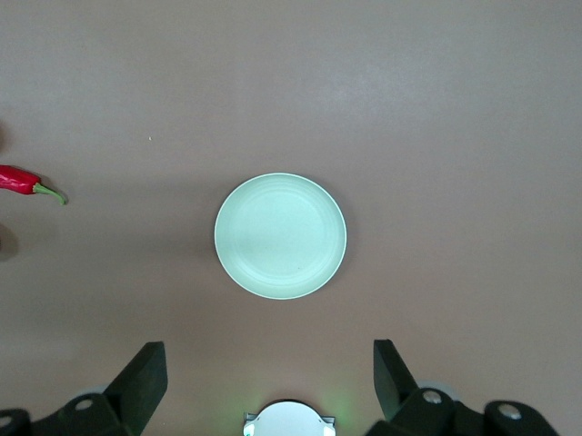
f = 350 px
Does the extended centerline of the gripper come within 30 mm of the green plate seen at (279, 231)? Reply YES or NO.

YES.

Distance from the jaw tips to the green plate along the approach axis? A rough figure will do.

449 mm.

